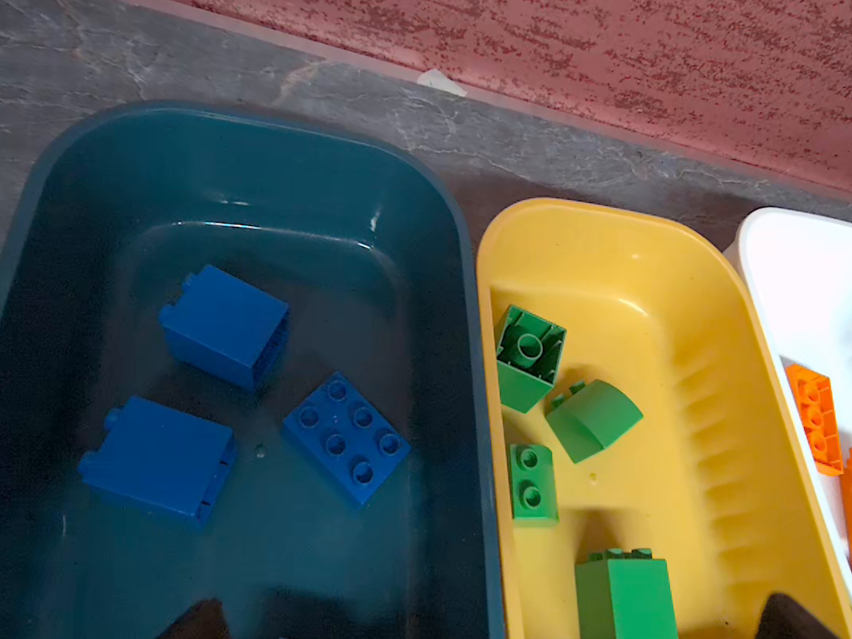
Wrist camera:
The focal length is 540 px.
Could a small rightward step, from the camera's view, help line the gripper up with the blue brick seen at column 334, row 426?
=> no
Pushing the blue lego seen at column 228, row 322 rightward: does that bring it nearer the image centre?
=> yes
Sorting the image centre and the dark teal container seen at column 42, row 578 by x ascending, which comes first, the object or the centre?
=> the object
